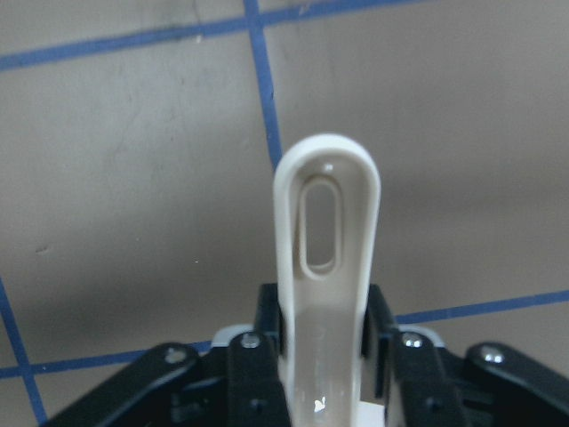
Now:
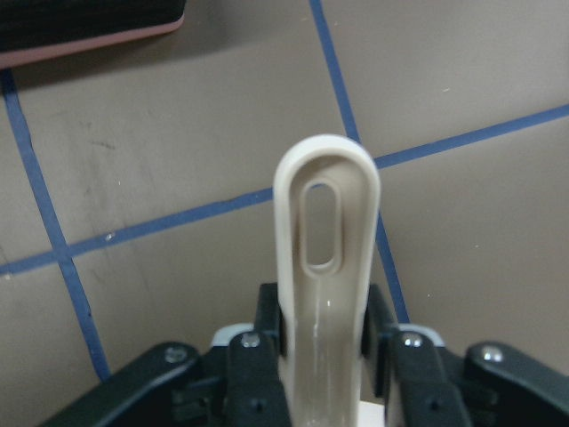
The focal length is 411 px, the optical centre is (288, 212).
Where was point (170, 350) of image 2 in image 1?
on the gripper
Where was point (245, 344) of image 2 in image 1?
on the gripper
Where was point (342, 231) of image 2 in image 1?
moved
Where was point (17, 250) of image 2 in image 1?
[224, 15]
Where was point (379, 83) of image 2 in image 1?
out of view
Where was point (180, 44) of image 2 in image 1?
out of view
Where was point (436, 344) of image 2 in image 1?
on the gripper
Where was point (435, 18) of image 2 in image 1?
out of view
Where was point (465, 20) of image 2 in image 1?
out of view
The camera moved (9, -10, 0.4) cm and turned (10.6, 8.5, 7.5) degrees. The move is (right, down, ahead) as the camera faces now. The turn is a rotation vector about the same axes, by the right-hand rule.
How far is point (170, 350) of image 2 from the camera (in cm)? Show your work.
Match in image 1: it moves with the camera, so can't triangulate
Depth: about 10.3 cm
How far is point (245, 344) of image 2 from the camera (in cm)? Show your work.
Match in image 1: it moves with the camera, so can't triangulate
Depth: about 10.6 cm
